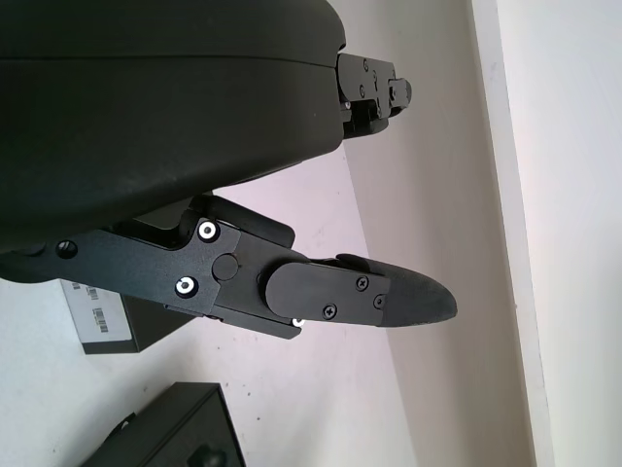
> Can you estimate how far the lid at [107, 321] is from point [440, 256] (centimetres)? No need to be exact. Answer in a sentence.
It's about 49 cm.
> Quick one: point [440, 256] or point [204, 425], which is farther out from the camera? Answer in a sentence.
My answer is point [440, 256].
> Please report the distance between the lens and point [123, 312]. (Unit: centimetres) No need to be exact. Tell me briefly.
About 17 cm from the camera.
